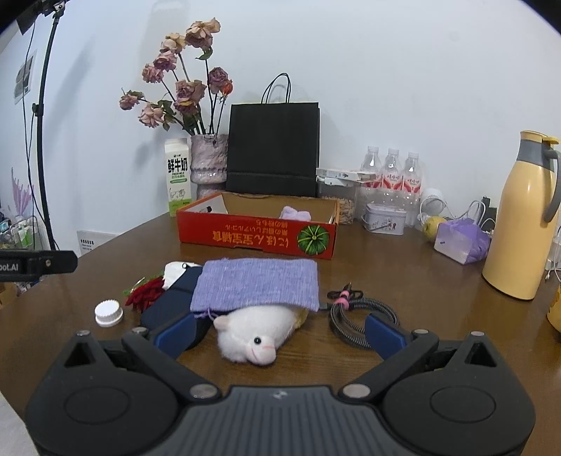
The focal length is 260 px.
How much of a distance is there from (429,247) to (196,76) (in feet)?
2.922

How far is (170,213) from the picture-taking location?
2.374 feet

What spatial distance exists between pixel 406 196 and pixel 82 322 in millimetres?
788

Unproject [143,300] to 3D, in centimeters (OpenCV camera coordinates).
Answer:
(-17.3, 6.0, 29.1)

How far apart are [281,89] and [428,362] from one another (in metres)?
0.810

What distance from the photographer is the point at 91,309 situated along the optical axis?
0.295 meters

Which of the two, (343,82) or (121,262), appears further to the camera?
(343,82)

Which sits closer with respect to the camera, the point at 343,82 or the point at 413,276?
the point at 413,276

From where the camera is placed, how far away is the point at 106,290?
34.3 cm

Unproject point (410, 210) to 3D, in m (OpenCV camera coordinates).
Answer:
(0.377, -0.123, 0.689)

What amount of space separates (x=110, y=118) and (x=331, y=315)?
1147 mm

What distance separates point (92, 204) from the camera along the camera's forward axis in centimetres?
100.4

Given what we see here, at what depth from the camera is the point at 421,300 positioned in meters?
0.352

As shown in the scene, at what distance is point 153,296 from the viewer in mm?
295

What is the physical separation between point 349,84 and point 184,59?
0.575 meters

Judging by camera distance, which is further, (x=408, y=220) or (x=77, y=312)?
(x=408, y=220)

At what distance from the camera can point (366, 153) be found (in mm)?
700

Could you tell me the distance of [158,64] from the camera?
1.555 ft

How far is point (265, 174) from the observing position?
683 millimetres

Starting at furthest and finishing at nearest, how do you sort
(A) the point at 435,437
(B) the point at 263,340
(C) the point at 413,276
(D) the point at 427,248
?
(D) the point at 427,248 > (C) the point at 413,276 > (B) the point at 263,340 > (A) the point at 435,437

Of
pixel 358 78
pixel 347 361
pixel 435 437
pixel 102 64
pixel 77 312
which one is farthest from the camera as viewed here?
pixel 102 64

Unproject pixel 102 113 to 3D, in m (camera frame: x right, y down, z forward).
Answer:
(-0.783, -0.610, 0.821)

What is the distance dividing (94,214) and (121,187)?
26.5 cm
